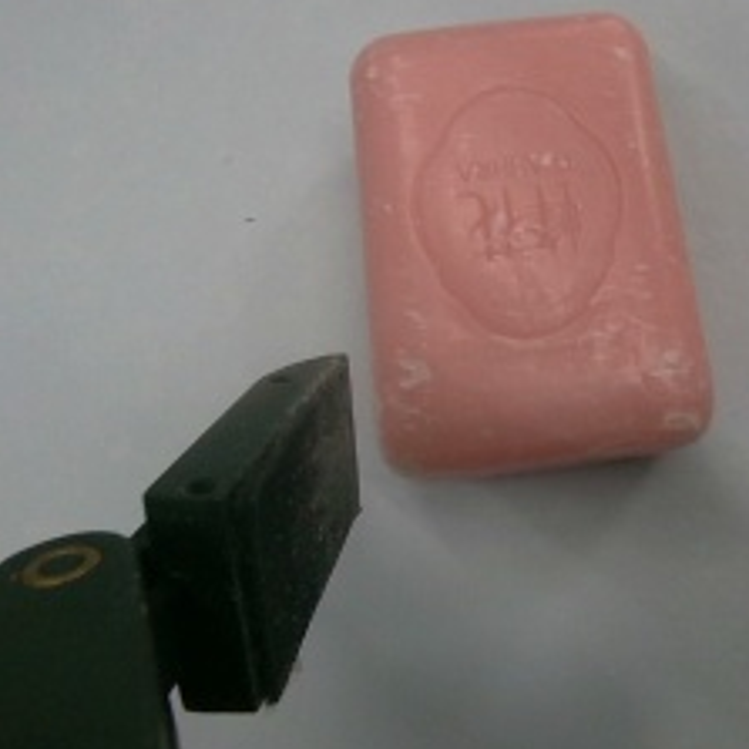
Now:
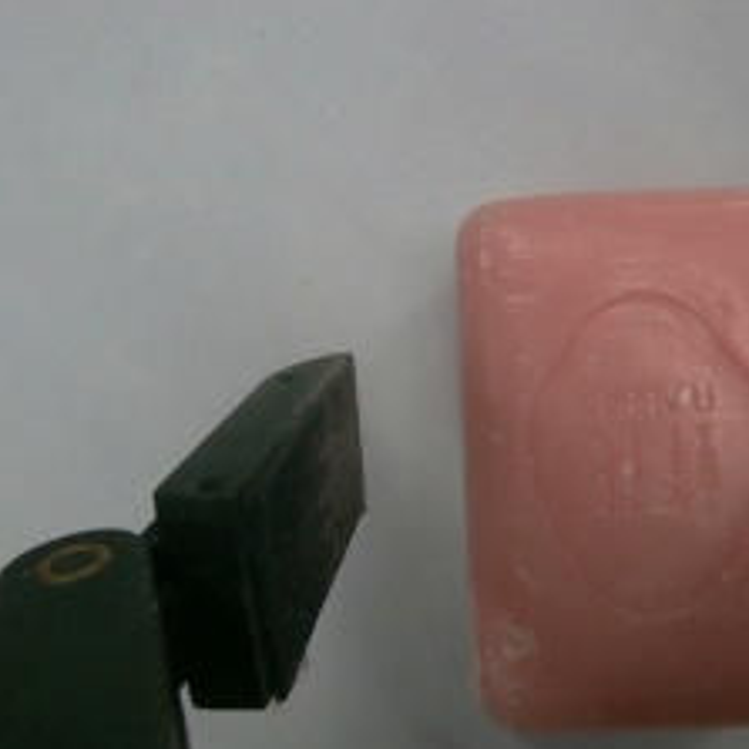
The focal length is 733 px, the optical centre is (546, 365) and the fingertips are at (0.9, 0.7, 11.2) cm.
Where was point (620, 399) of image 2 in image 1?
[491, 166]
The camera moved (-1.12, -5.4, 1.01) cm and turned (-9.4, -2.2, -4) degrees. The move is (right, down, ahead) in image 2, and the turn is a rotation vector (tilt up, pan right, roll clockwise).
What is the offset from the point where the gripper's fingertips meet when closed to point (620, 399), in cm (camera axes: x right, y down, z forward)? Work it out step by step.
Same point in image 1: (491, 166)
Lens distortion: small
With the camera's turn undone = (491, 166) rotated by (9.4, 2.2, 4) degrees = (536, 28)
Disparity in y = 28 - 399 = -371 px
Pixels from centre = 28 - 365 = -337 px
Depth = (focal length × move down - pixels from centre × move ahead) / disparity = (733 × (-5.4) - (-337) × 1.01) / (-371) = (-3958.2 - (-340.37)) / (-371) = -3617.83 / (-371) = 9.8 cm
Right of the camera = (x - centre x) × depth / focal length = (620 - 546) × 9.8 / 733 = 1.0 cm
Down from the camera = (y - centre y) × depth / focal length = (399 - 365) × 9.8 / 733 = 0.5 cm
From the fingertips = (right, down, depth) - fingertips = (1.0, 0.5, 9.8) - (0.9, 0.7, 11.2) = (0.1, -0.2, -1.4) cm
Would the fingertips close on that exact spot? yes
